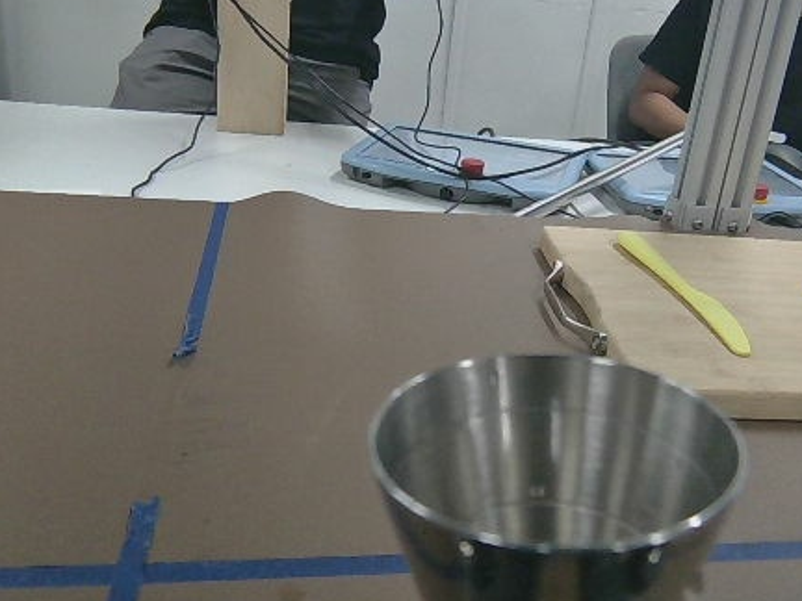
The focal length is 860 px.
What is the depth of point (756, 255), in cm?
64.4
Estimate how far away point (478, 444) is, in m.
0.140
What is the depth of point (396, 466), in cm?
12.6
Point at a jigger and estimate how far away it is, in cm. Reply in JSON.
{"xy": [557, 488], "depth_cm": 14.2}
